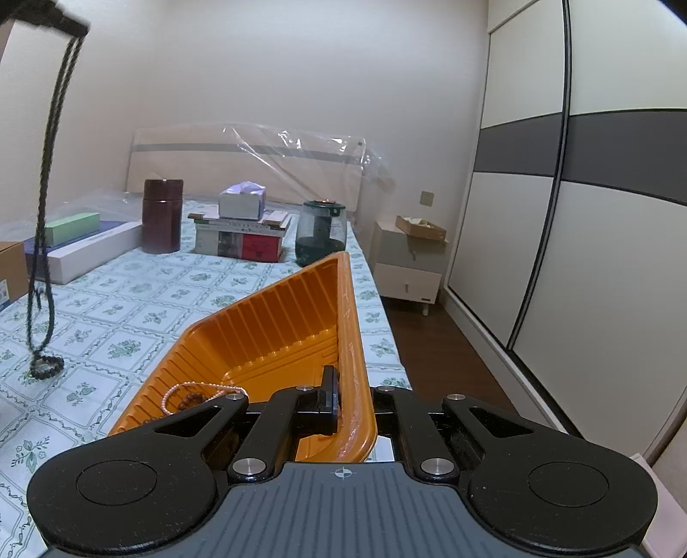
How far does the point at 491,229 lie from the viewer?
5.129 ft

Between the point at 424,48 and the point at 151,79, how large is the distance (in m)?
1.822

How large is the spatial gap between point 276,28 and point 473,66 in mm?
1307

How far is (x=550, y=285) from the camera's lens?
1.083 metres

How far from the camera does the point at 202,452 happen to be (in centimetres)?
5.8

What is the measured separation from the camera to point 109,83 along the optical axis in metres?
1.295

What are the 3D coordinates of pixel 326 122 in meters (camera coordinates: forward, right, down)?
(1.730, -0.098, -1.050)

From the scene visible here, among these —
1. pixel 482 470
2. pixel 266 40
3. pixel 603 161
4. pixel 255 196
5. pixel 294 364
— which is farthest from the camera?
pixel 266 40

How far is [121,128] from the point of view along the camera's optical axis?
1530mm

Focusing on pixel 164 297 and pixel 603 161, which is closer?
pixel 164 297

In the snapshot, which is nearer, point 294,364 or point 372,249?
point 294,364

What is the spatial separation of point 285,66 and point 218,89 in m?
0.443

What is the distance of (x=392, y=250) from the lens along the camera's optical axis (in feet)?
5.721

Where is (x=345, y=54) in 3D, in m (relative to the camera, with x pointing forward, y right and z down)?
(1.577, 0.019, -1.500)

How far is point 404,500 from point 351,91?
81.44 inches

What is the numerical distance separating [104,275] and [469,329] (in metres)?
1.650

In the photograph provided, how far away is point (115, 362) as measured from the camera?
11.95 inches

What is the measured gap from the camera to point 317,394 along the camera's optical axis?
0.101 metres

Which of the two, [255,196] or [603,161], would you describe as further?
[603,161]

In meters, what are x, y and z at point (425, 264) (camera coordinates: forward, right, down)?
(1.767, 0.468, -0.183)

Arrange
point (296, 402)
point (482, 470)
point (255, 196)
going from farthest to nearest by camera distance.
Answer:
point (255, 196), point (296, 402), point (482, 470)

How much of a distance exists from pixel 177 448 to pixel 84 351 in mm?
379

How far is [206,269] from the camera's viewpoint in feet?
2.118
